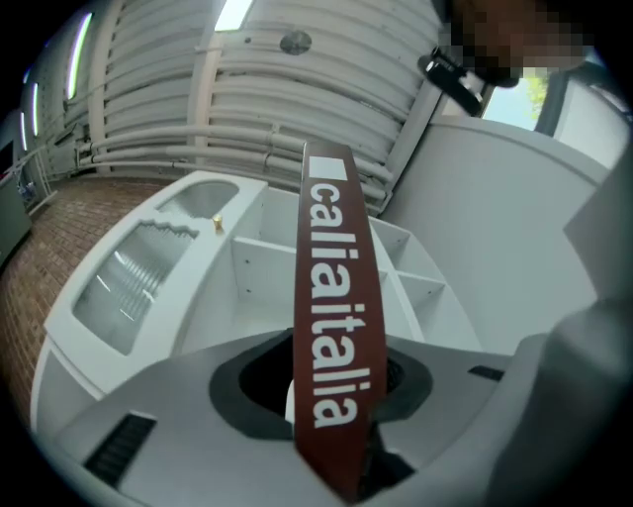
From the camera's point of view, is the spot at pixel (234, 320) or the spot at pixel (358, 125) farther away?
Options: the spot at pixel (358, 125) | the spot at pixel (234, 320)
the spot at pixel (358, 125)
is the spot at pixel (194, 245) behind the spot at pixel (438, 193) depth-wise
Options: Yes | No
No
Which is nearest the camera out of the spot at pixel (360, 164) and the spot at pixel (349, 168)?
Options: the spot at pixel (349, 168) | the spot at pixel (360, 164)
the spot at pixel (349, 168)
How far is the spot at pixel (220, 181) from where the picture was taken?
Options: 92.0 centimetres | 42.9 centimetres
42.9 centimetres
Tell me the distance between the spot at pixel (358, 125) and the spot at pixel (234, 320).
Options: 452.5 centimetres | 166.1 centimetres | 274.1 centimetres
166.1 centimetres
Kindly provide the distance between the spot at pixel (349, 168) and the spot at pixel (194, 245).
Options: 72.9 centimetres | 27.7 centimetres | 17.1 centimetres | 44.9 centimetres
27.7 centimetres
